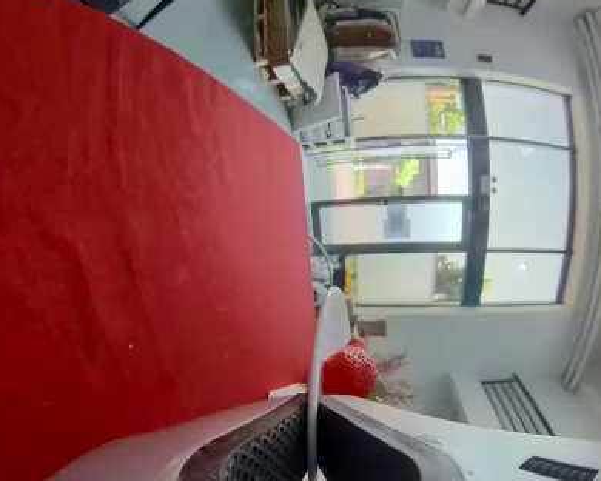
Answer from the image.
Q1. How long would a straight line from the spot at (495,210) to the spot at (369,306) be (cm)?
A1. Around 246.5 cm, point to point.

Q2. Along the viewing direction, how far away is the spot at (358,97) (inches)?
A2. Its depth is about 109.7 in.

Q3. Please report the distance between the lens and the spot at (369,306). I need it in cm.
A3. Maybe 362.3 cm.

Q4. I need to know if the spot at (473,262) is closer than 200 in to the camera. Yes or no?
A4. yes

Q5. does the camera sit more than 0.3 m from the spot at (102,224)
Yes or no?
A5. no

